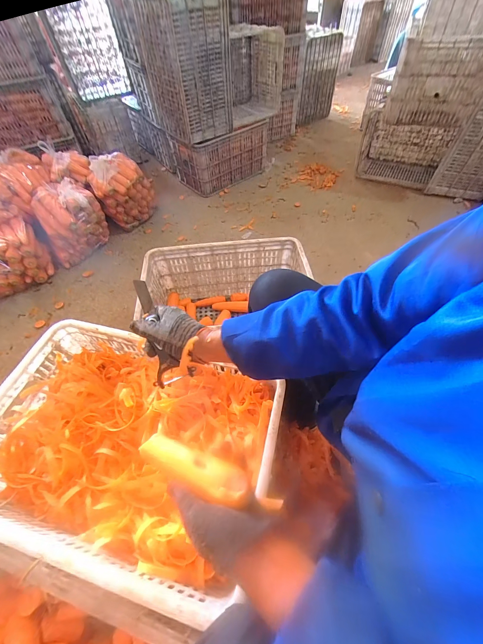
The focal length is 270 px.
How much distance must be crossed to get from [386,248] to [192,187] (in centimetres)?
125.6

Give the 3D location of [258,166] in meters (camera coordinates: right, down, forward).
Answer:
(0.122, -1.104, 1.901)

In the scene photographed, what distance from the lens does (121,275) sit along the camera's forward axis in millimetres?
1277

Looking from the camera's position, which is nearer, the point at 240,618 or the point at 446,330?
the point at 446,330

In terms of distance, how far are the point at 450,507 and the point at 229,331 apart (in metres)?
0.296

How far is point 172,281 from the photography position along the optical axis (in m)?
1.040

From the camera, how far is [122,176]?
51.98 inches

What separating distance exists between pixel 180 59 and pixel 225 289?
1.191 metres

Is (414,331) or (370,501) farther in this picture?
(370,501)

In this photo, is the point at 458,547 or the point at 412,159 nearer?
the point at 458,547

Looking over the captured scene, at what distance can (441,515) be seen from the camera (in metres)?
0.186

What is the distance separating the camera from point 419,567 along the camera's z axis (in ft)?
0.632

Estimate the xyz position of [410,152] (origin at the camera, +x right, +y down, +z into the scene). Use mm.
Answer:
(1061, -1066, 1681)

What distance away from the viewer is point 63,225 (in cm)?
120.4

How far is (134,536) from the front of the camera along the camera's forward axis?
19.55 inches

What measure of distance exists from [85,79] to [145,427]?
8.244 feet

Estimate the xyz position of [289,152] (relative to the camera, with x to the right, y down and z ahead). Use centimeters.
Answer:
(39.7, -139.5, 221.0)

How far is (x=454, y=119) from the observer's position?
1.131 metres

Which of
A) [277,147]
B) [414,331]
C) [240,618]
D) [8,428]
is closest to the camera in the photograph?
[414,331]

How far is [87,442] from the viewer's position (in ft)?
1.997

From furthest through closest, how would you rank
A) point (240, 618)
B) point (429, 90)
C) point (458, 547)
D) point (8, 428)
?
point (429, 90) → point (8, 428) → point (240, 618) → point (458, 547)

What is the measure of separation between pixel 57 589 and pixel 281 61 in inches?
116.17

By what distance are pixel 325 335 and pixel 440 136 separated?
1877mm
